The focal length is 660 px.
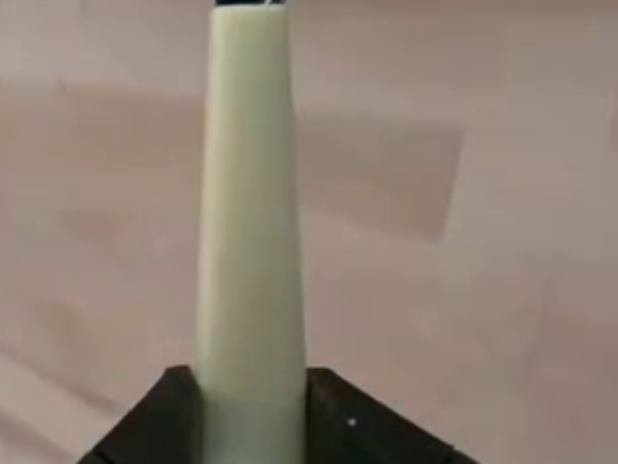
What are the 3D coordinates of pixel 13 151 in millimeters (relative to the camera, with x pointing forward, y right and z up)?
(435, -206, 57)

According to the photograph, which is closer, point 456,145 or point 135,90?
point 456,145

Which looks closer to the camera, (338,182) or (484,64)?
(484,64)

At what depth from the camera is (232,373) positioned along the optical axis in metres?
0.097

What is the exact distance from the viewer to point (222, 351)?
9.7 centimetres

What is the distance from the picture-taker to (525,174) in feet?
0.934

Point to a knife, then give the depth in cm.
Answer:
(253,279), 9.8 cm

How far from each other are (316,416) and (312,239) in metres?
0.236

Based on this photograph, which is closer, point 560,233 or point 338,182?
point 560,233

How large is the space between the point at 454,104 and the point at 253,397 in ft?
0.738

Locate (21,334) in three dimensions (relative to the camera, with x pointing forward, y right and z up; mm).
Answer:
(434, -203, -72)

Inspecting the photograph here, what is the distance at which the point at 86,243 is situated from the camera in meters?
0.402

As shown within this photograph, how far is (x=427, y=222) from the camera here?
0.302 m

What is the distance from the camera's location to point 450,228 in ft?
0.977

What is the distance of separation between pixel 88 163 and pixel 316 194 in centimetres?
16.0

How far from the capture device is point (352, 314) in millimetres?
318

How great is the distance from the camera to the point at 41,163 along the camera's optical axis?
0.421 m

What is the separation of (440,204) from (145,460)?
247mm
